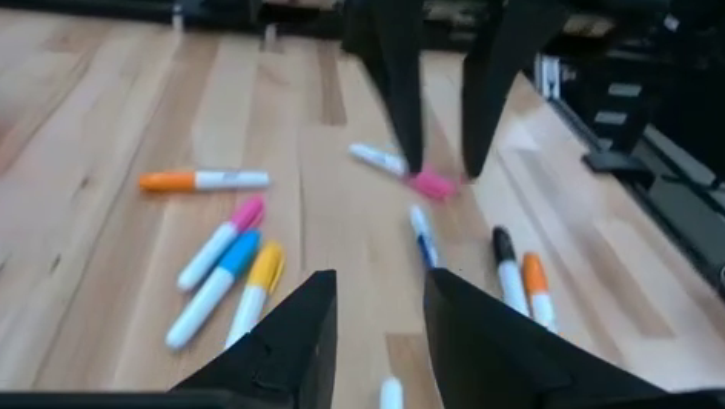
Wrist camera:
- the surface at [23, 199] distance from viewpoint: 302 mm
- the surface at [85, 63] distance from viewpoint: 466 mm
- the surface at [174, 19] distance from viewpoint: 565 mm
